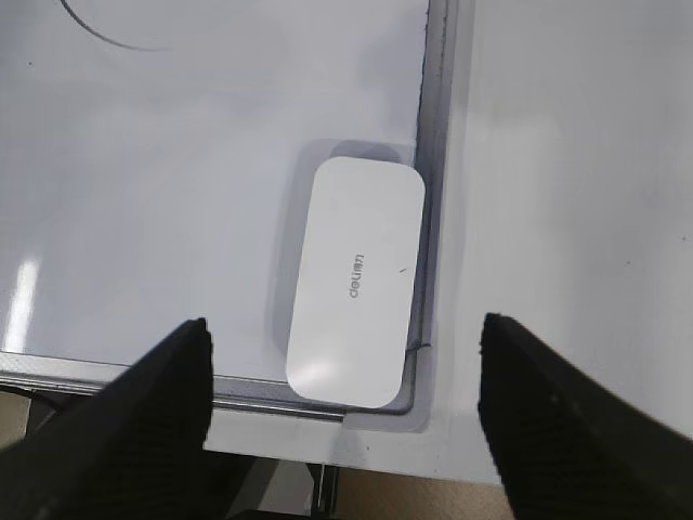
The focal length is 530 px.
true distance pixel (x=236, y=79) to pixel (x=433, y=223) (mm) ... 148
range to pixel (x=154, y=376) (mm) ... 91
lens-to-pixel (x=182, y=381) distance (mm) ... 101
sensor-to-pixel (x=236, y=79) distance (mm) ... 325
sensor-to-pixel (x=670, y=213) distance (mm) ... 308
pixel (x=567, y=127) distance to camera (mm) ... 317
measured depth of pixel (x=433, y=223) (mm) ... 308
